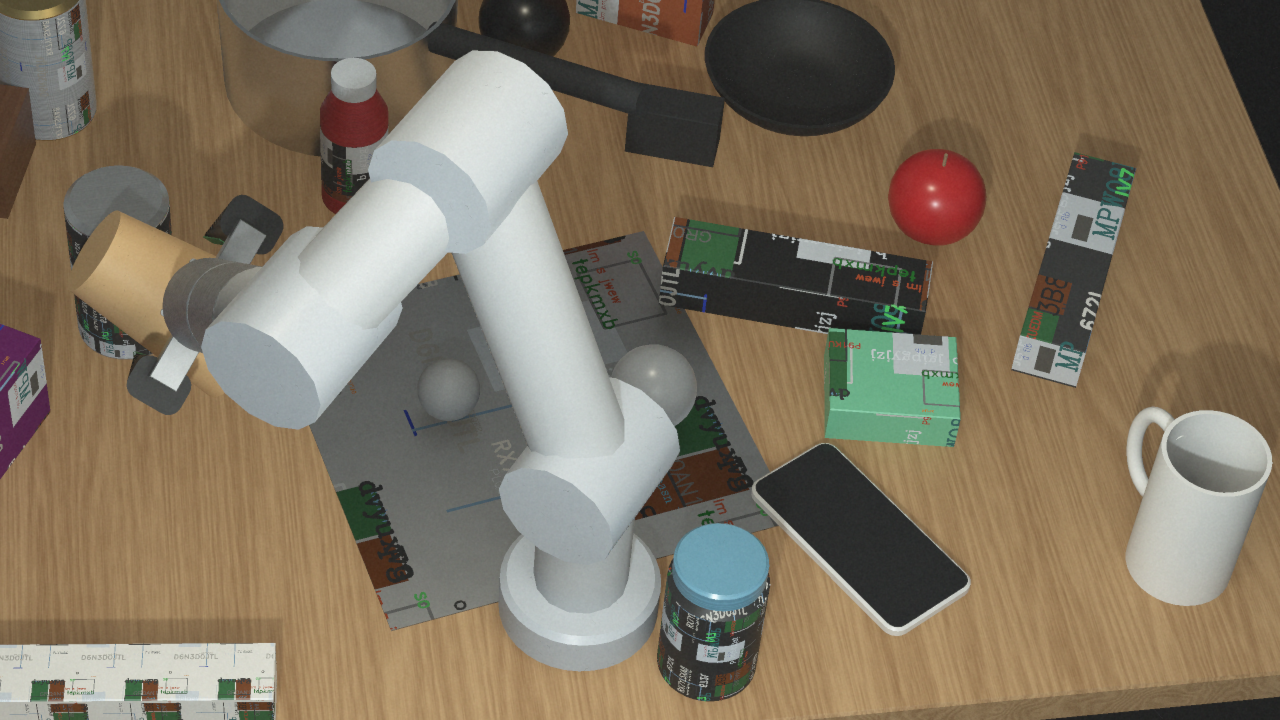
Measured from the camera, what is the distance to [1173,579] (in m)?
1.771

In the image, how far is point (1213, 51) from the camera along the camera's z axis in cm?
213.4

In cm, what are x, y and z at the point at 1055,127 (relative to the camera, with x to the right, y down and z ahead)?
(30.4, -17.0, 206.8)

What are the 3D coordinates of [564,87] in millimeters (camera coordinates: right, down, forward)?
(-51, -184, 1907)

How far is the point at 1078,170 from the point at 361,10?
1.770 feet

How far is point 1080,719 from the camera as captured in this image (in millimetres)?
2540

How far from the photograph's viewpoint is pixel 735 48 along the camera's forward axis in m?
2.076

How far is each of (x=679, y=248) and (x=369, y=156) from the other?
0.219 meters

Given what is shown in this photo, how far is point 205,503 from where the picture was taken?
5.868ft

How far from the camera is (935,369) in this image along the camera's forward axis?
186.5 centimetres

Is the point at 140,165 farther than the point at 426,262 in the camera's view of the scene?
Yes

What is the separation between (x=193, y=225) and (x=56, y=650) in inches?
15.27

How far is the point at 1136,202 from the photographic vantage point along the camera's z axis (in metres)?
2.022

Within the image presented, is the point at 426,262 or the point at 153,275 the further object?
the point at 153,275

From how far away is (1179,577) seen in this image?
5.800ft

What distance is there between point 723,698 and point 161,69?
664 millimetres
